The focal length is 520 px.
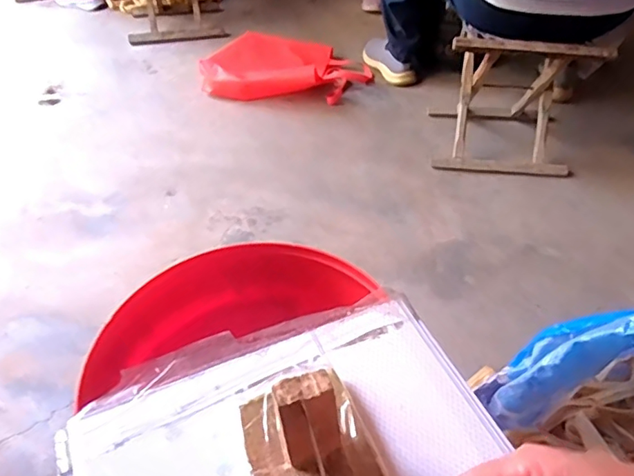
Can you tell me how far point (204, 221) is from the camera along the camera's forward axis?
1100mm

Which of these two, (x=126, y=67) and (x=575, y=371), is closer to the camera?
(x=575, y=371)

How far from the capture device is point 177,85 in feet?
5.015

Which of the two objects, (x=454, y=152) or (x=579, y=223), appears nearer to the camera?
(x=579, y=223)

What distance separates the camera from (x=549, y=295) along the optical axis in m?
0.944

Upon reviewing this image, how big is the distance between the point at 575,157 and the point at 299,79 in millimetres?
716

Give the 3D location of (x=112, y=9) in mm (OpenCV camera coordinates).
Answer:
(-738, -825, 1913)

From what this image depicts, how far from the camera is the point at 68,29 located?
1797mm

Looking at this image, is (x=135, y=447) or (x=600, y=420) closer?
(x=135, y=447)

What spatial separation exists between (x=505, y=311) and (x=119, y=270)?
723mm

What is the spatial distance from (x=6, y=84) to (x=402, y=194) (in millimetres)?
1197

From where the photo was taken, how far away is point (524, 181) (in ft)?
3.808

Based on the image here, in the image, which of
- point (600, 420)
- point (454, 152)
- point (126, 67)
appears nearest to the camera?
point (600, 420)

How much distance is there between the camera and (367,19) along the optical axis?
1.802 m

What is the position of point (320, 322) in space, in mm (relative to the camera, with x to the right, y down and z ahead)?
(3, 77, 475)

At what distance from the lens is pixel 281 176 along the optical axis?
1225 mm

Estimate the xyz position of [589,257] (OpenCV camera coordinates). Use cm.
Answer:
(53.0, 3.8, 100.7)

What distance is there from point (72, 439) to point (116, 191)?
0.867 m

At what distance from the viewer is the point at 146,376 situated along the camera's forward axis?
0.444 m

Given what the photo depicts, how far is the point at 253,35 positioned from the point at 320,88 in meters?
0.336

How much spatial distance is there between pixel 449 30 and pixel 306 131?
0.510 m

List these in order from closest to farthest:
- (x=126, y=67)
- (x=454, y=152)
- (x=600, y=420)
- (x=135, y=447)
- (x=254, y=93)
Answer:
(x=135, y=447) → (x=600, y=420) → (x=454, y=152) → (x=254, y=93) → (x=126, y=67)

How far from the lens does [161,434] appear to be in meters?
0.404
